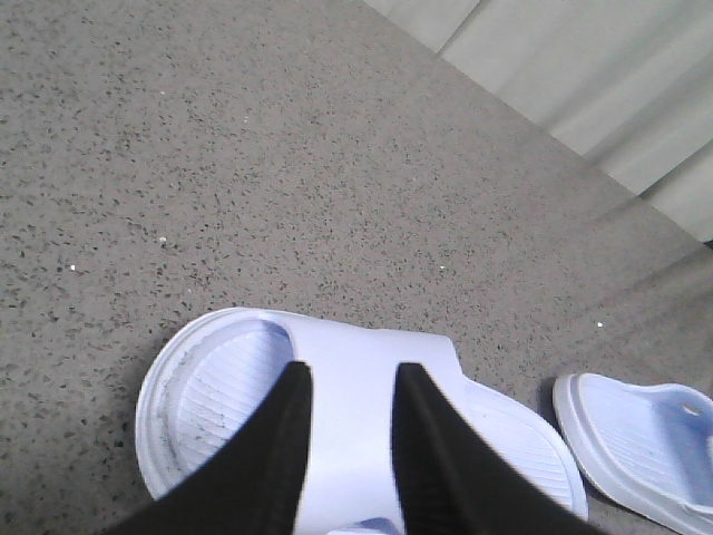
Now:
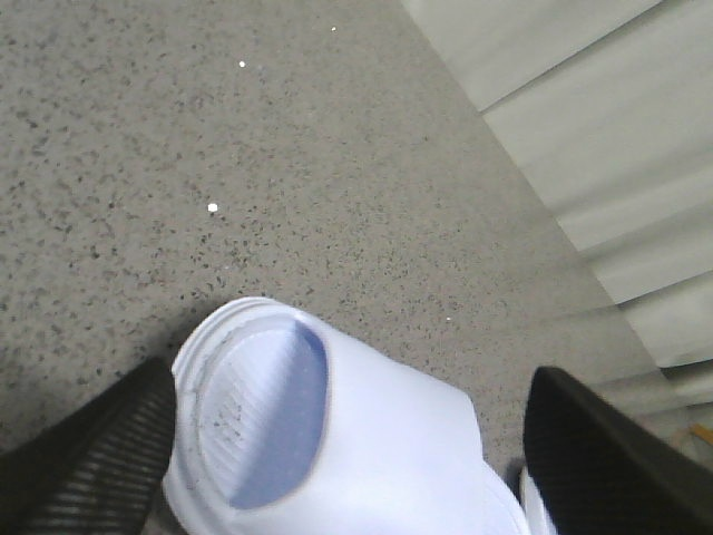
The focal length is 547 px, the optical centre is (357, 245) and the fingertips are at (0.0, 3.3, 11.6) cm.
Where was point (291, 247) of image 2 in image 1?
[254, 251]
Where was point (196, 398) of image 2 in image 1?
[164, 421]
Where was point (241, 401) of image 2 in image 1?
[222, 409]
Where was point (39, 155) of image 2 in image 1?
out of view
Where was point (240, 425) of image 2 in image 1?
[225, 431]
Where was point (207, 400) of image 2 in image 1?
[182, 419]
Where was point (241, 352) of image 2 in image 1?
[209, 365]
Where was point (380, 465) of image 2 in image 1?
[363, 428]
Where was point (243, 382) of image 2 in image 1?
[220, 392]
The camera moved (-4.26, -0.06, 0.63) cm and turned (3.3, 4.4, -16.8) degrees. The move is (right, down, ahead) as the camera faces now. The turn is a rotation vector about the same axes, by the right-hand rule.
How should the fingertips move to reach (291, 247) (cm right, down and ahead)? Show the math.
Match in image 1: (254, 251)
Lens distortion: small
With the camera's turn undone = (254, 251) rotated by (-3.3, -4.4, 16.8) degrees = (208, 246)
Parallax in x = 208 - 291 = -83 px
Pixels from centre = 208 - 357 = -149 px
Depth = (focal length * move right - pixels from centre * move ahead) / parallax = (547 * (-4.26) - (-149) * 0.63) / (-83) = (-2330.22 - (-93.87)) / (-83) = -2236.35 / (-83) = 26.9 cm
Right of the camera = (x - centre x) * depth / focal length = (291 - 357) * 26.9 / 547 = -3.2 cm
Down from the camera = (y - centre y) * depth / focal length = (247 - 245) * 26.9 / 547 = 0.1 cm
Offset = (right, down, depth) - fingertips = (-3.2, 0.1, 26.9) - (0.0, 3.3, 11.6) = (-3.2, -3.2, 15.3) cm
Between the fingers? no
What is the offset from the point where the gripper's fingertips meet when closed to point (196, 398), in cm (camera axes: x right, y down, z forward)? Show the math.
Match in image 1: (164, 421)
Lens distortion: small
With the camera's turn undone = (164, 421) rotated by (-3.3, -4.4, 16.8) degrees = (62, 389)
Parallax in x = 62 - 196 = -134 px
Pixels from centre = 62 - 357 = -295 px
Depth = (focal length * move right - pixels from centre * move ahead) / parallax = (547 * (-4.26) - (-295) * 0.63) / (-134) = (-2330.22 - (-185.85)) / (-134) = -2144.37 / (-134) = 16.0 cm
Right of the camera = (x - centre x) * depth / focal length = (196 - 357) * 16.0 / 547 = -4.7 cm
Down from the camera = (y - centre y) * depth / focal length = (398 - 245) * 16.0 / 547 = 4.5 cm
Offset = (right, down, depth) - fingertips = (-4.7, 4.5, 16.0) - (0.0, 3.3, 11.6) = (-4.7, 1.2, 4.4) cm
Between the fingers? no
